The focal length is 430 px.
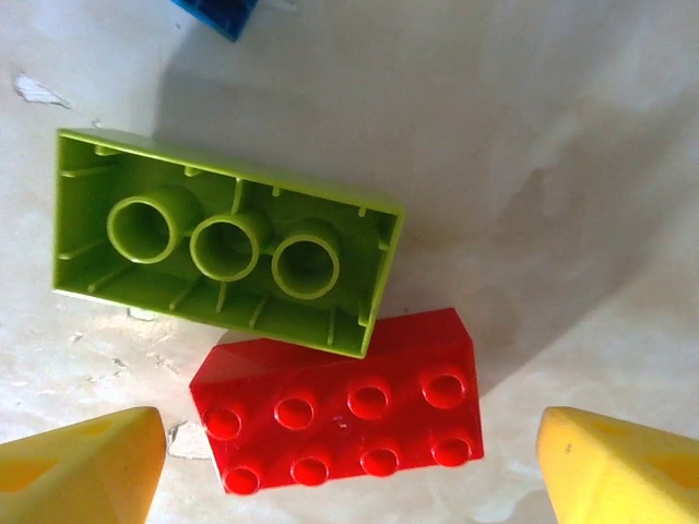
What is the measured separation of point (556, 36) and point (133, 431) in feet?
0.39

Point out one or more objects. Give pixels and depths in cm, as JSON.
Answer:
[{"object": "upside-down lime lego", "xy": [224, 241], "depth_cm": 9.5}, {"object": "red lego", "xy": [340, 405], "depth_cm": 9.5}]

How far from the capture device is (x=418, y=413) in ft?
0.31

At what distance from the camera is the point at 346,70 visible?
92 mm

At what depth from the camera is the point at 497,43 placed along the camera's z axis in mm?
91

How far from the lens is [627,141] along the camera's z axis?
96 millimetres

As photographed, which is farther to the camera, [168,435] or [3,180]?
[168,435]

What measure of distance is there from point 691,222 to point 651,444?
0.06 metres

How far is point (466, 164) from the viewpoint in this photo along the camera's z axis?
9.8 cm

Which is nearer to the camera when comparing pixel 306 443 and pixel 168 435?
pixel 306 443

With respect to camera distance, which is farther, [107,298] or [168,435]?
[168,435]

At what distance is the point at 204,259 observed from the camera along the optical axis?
0.09m

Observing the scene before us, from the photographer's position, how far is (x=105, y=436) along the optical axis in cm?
7.7

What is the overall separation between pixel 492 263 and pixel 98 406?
113 millimetres

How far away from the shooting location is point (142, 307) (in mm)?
85

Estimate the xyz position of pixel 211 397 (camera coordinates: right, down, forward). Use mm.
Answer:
(-31, 29, 95)

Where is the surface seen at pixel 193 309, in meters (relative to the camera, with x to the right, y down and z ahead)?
(-0.032, 0.009, 0.089)

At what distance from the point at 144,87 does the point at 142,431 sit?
74 millimetres
